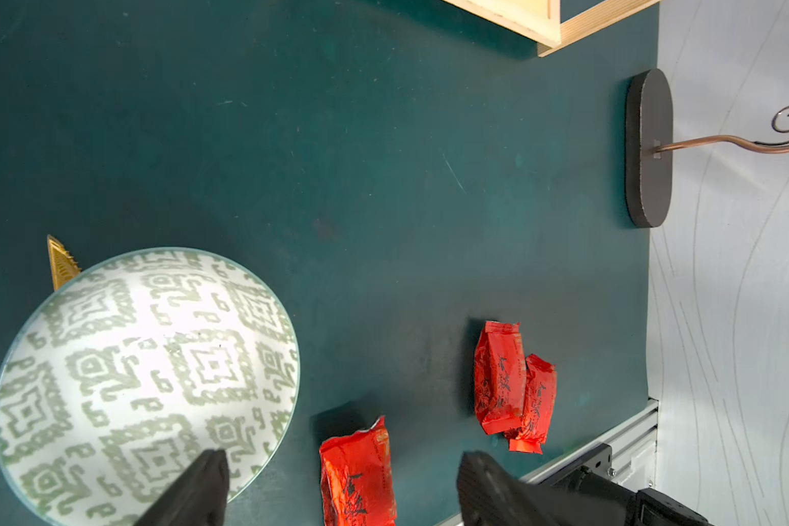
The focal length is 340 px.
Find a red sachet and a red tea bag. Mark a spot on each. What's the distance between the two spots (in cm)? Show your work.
Red sachet: at (355, 458), depth ≈ 24.1 cm
Red tea bag: at (528, 435), depth ≈ 35.1 cm
Difference in the image plane ≈ 18.4 cm
Depth difference = 35.1 − 24.1 = 11.0 cm
Straight-line distance = √(difference in the image plane² + depth difference²) = √(18.4² + 11.0²) = 21.4 cm
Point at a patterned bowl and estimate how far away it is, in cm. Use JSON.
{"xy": [152, 365], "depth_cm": 18.3}
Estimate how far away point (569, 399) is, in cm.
44.1
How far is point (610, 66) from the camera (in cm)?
46.5
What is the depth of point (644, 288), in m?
0.552
